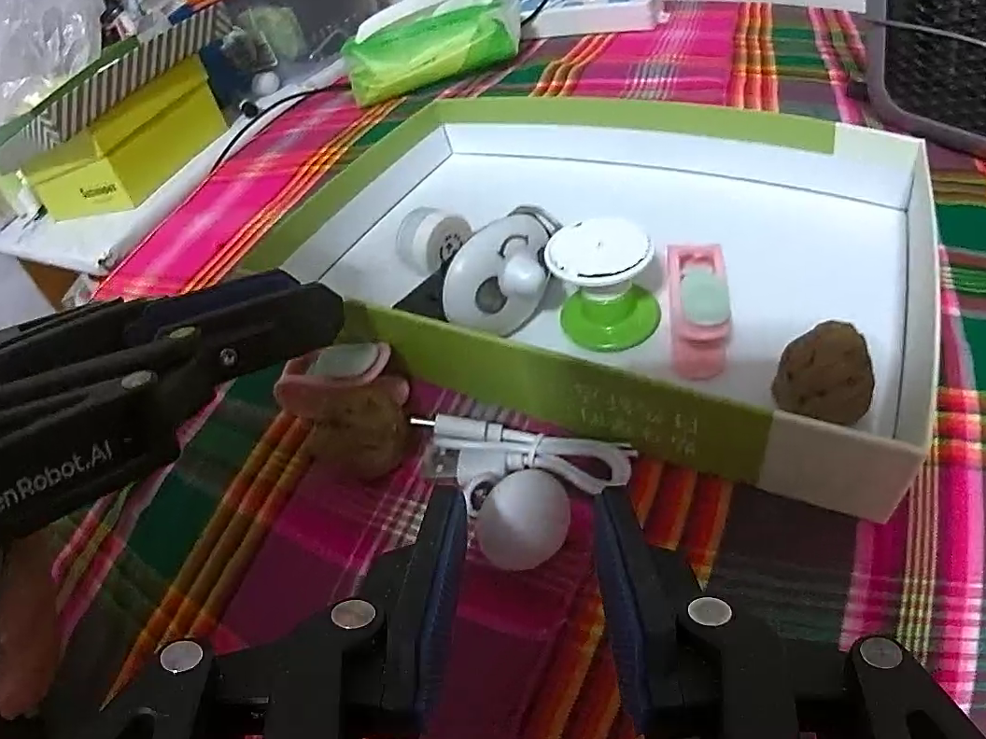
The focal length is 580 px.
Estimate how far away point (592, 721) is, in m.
0.112
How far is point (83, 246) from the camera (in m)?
0.423
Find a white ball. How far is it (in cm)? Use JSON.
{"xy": [514, 526], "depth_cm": 12.5}
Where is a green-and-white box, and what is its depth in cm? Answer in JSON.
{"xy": [820, 215], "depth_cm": 20.6}
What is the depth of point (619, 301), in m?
0.179
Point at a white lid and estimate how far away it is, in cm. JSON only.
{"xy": [592, 253], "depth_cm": 16.8}
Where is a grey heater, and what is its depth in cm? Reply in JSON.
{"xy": [945, 76], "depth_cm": 19.8}
